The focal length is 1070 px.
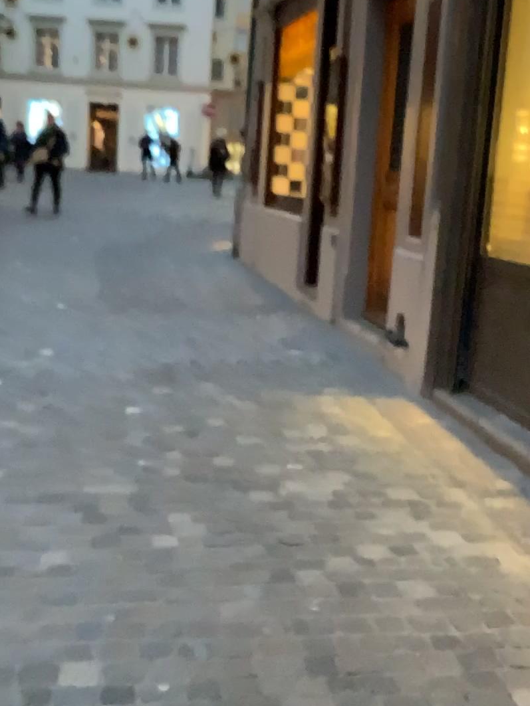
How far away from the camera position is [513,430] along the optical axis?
4.58 meters

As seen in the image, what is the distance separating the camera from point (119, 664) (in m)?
2.54

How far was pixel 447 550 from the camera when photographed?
10.9ft

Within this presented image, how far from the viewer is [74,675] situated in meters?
2.49

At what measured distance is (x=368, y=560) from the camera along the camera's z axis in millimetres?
3229

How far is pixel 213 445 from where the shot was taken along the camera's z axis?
432 centimetres

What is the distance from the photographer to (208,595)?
294cm

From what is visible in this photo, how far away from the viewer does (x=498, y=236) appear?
486cm
